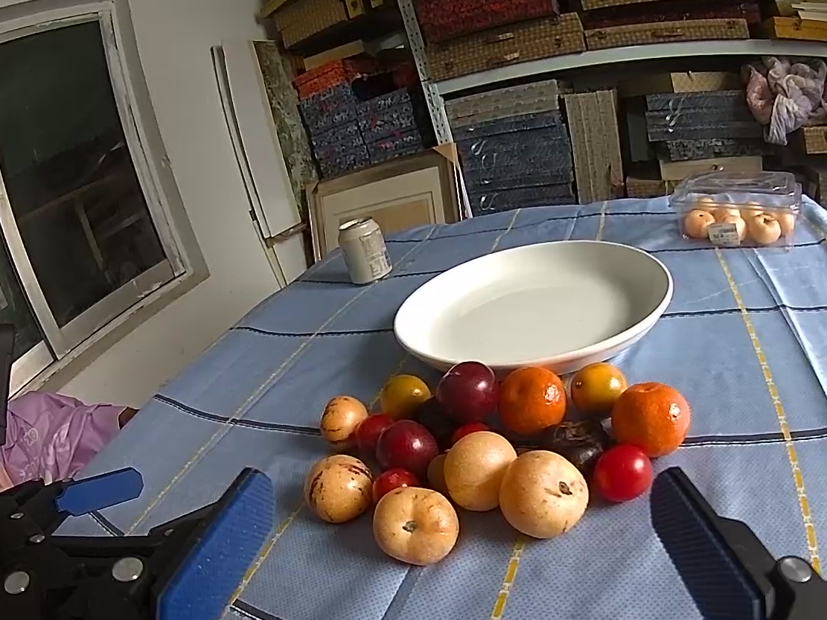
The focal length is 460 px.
<question>From the camera's viewpoint, would 'go left of the round red fruit located at (469, 390)' be a good hint for finding the red tomato located at (622, 474)?</question>
<answer>No.</answer>
<question>If a text caption were centered exactly between the red tomato located at (622, 474) and the round red fruit located at (469, 390), on which side of the caption would the round red fruit located at (469, 390) be: right or left?</question>
<answer>Left.</answer>
